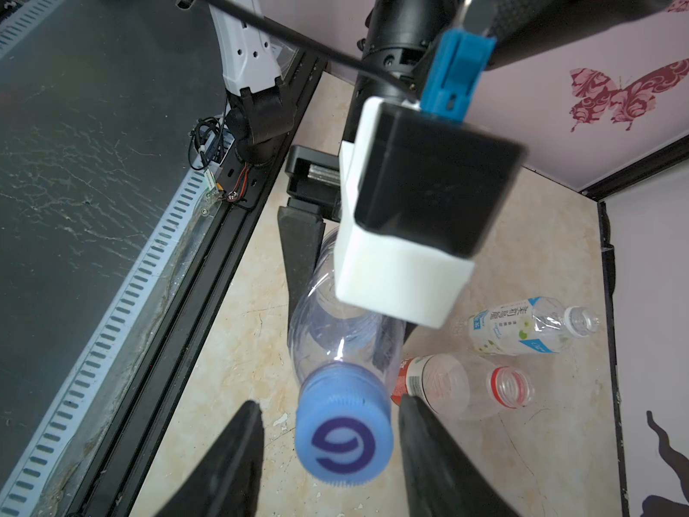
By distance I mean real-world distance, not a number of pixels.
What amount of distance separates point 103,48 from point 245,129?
0.359m

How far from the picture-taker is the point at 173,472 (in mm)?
347

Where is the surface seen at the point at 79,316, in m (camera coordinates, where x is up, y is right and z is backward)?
(-0.070, -0.346, -0.362)

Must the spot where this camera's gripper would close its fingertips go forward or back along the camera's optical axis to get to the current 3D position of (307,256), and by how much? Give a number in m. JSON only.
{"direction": "forward", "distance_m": 0.049}

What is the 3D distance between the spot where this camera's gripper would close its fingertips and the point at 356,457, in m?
0.018

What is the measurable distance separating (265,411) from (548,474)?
0.453m

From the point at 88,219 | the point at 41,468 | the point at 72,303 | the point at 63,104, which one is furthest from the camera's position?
the point at 63,104

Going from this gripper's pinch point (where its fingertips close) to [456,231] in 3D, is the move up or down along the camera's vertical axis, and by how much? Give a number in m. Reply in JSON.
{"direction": "up", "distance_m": 0.053}

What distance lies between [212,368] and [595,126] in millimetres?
849

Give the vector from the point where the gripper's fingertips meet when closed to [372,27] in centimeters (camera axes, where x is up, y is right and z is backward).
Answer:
(16.5, 1.9, -5.9)

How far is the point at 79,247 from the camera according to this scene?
383 mm

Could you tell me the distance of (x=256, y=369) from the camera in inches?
15.94

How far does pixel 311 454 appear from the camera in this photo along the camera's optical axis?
8.0 cm

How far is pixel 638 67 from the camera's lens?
52.1cm

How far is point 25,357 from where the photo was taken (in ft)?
1.100

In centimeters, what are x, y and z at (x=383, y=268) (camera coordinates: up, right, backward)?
(-0.2, 0.9, -6.9)

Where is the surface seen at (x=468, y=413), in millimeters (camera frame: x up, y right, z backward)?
(-146, 124, -304)

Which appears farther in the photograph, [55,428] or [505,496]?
[505,496]

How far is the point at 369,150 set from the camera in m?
0.061

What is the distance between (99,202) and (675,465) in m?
0.972

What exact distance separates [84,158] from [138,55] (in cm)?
21.4

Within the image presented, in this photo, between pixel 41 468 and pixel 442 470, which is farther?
pixel 41 468

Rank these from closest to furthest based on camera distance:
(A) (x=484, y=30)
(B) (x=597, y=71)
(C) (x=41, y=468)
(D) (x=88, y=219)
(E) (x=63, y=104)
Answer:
1. (A) (x=484, y=30)
2. (C) (x=41, y=468)
3. (D) (x=88, y=219)
4. (E) (x=63, y=104)
5. (B) (x=597, y=71)

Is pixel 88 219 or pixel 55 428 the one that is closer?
pixel 55 428

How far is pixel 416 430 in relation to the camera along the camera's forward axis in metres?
0.086

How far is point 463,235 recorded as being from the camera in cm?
6.3

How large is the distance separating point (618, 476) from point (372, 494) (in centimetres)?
43.4
